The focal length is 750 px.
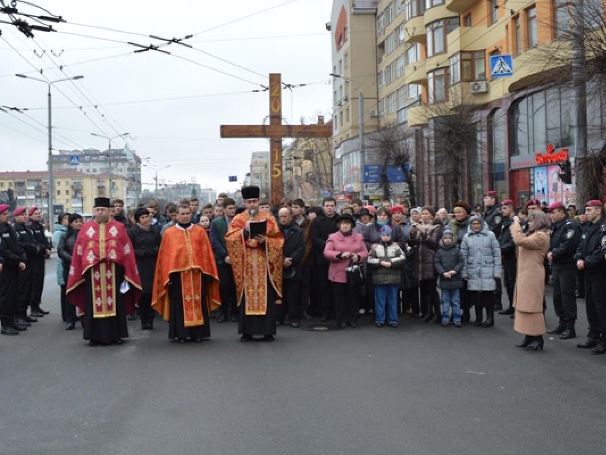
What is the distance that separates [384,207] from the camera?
12.7 m

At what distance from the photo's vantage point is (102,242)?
33.7 ft

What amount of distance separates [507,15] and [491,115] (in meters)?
4.40

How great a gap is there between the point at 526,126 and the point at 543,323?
74.0 feet

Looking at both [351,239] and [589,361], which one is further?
[351,239]

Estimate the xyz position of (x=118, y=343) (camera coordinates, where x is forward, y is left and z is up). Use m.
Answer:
(10.21, 2.53, -1.59)

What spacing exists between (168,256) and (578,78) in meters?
10.1

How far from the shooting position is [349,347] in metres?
9.71

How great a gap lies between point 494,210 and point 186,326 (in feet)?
22.1

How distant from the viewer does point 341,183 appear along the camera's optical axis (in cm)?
6302

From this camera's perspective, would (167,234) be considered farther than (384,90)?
No

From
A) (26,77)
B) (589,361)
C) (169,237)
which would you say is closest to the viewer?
(589,361)

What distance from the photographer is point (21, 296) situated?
12262 mm

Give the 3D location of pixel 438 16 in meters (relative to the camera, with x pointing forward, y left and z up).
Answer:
(38.43, -6.84, 10.66)

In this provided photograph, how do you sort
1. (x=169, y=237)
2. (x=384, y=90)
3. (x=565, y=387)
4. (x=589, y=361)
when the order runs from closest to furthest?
(x=565, y=387)
(x=589, y=361)
(x=169, y=237)
(x=384, y=90)

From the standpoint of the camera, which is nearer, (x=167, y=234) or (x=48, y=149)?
(x=167, y=234)

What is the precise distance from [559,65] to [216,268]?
10225 millimetres

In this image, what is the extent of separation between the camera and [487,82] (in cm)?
3276

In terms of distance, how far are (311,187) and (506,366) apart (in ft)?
231

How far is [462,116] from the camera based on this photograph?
3006cm

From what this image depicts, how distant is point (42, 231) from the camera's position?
529 inches

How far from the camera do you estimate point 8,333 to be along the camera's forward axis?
1113 cm

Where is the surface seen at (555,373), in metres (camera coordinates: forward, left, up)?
(8.10, -2.66, -1.54)
